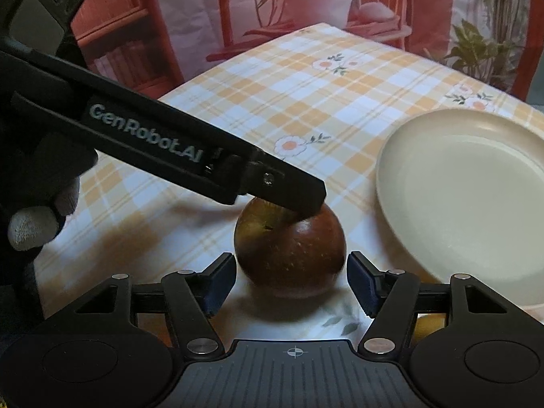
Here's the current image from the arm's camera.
1. In the real world, how wide is the dark red apple? Use centimeters. Reply in plain English.
The dark red apple measures 5.1 cm across.
2. Between the empty beige plate and the dark red apple, which is nearer the lens? Reply in plain English.
Of the dark red apple and the empty beige plate, the shallower in depth is the dark red apple.
